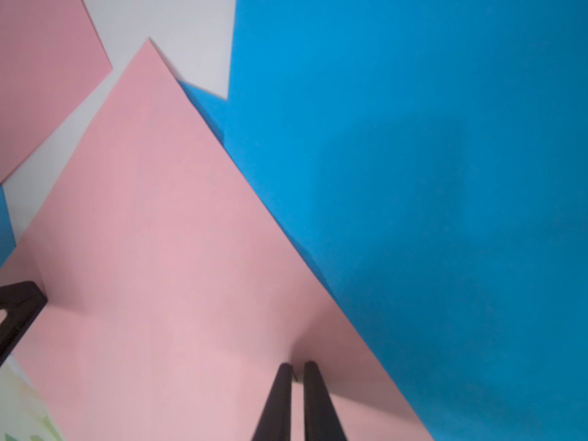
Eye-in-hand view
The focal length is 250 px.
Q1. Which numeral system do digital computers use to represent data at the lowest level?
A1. Binary

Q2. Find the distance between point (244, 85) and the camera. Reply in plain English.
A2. In camera coordinates, point (244, 85) has a depth of 0.098 meters.

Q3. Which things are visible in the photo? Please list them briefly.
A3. Pink sheets, a white piece, a blue surface, dark gripper tips

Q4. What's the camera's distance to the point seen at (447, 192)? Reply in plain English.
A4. The distance from the camera to the point seen at (447, 192) is 0.079 meters.

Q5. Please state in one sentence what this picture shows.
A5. The picture shows pink sheets and a white piece on a bright blue surface, with dark gripper tips at the edges of the view.

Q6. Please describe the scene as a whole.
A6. A pink sheet lies at an angle across a bright blue surface, with part of another pink sheet and a white piece towards the upper left. Dark, pointed gripper tips enter from the bottom and left edges. A pale area with green marks is partly visible in the lower left corner.

